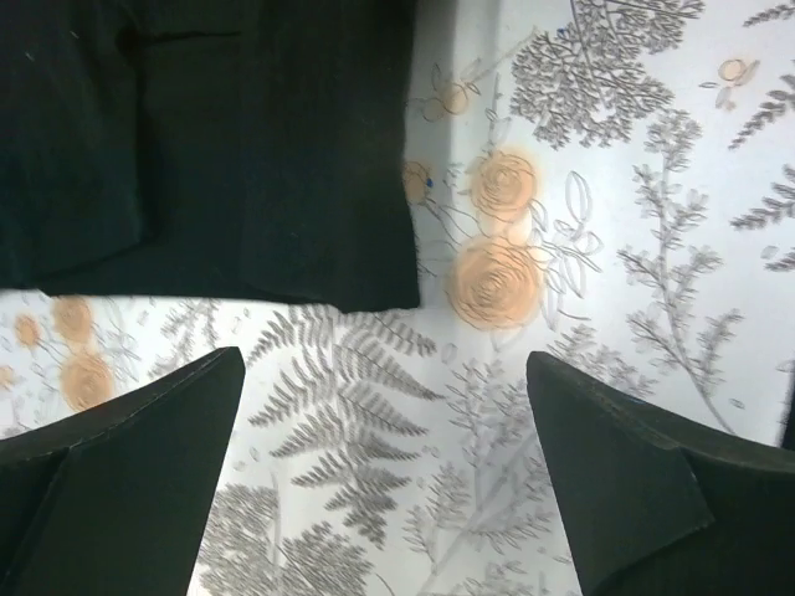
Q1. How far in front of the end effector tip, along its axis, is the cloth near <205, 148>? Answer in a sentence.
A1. The along-axis distance from the fingertips to the cloth near <205, 148> works out to 128 millimetres.

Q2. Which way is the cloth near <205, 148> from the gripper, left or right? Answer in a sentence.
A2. The lateral correction needed for the cloth near <205, 148> is to the left.

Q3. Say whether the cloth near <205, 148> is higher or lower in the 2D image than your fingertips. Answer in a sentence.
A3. The cloth near <205, 148> is higher in the 2D image.

